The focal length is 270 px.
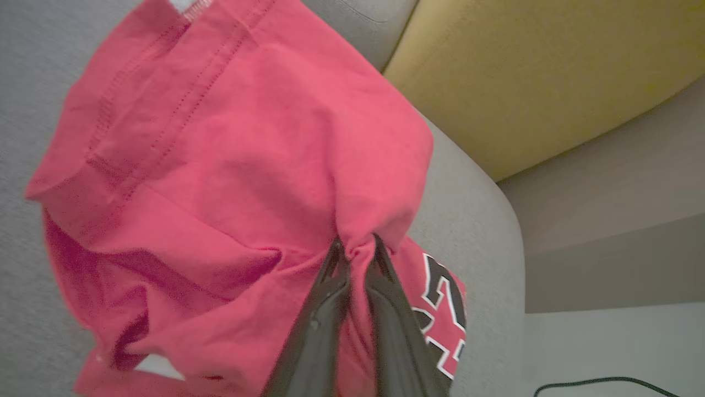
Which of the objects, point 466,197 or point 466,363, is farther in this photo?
point 466,197

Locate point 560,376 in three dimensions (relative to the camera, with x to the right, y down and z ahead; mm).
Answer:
(413, 309, 523)

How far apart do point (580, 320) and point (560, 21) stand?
0.530 metres

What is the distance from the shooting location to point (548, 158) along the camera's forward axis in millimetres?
473

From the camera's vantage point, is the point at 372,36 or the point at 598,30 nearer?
the point at 598,30

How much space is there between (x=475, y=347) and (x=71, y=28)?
0.429m

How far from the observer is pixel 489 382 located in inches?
10.79

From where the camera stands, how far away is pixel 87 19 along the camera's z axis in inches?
7.06

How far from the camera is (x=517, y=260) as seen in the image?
1.340 feet

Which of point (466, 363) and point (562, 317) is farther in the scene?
point (562, 317)

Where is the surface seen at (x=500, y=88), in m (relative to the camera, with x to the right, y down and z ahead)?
(0.205, -0.185, 0.373)

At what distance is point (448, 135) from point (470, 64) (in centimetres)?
11.5

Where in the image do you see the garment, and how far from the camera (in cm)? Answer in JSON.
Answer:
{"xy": [232, 166], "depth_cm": 14.6}

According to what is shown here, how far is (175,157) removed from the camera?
148 mm

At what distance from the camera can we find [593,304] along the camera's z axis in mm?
487

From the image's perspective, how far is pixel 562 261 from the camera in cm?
41.2

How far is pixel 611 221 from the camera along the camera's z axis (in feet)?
1.180

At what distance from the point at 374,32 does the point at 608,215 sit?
0.460 meters
